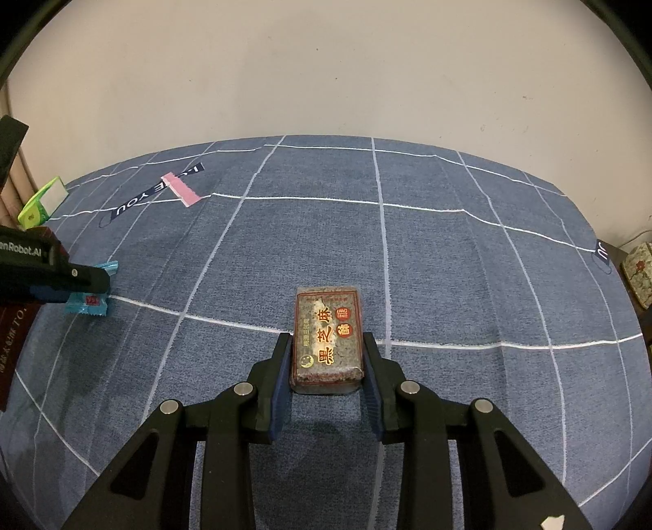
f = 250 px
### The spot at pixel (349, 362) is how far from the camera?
9.9cm.

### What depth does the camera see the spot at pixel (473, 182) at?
24.0cm.

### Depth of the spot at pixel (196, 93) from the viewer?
27.5cm.

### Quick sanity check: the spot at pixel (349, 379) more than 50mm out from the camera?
Yes.

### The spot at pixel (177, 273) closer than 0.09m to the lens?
No.

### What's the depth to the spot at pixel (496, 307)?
13.8cm.

